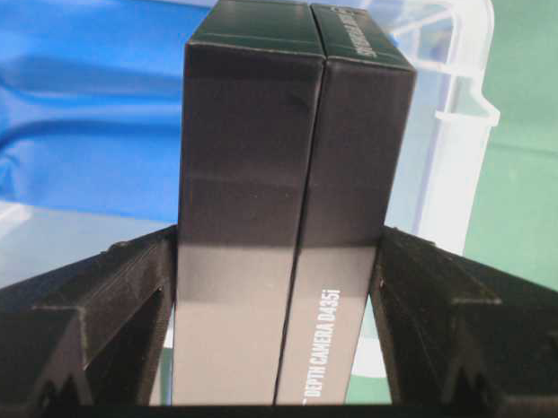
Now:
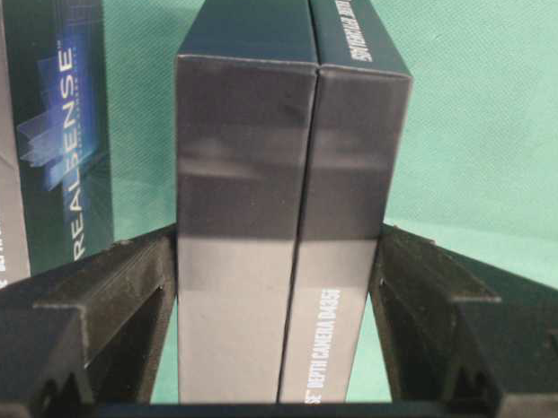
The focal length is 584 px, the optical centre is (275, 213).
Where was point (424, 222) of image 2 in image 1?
out of view
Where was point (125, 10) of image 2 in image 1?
hidden
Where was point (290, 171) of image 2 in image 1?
moved
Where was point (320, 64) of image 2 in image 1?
moved
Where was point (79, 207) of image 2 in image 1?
out of view
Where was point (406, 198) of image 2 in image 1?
hidden
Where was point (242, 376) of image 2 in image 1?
out of view
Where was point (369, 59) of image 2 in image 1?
moved
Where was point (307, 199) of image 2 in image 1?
moved
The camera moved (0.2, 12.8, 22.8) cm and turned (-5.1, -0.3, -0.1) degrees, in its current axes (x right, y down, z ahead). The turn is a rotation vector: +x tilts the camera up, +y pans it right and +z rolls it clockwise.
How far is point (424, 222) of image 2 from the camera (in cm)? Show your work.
Same point in image 1: out of view, so can't triangulate
Depth ≈ 27.5 cm
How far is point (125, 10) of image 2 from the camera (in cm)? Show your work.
Same point in image 1: hidden, so can't triangulate
Depth ≈ 24.7 cm
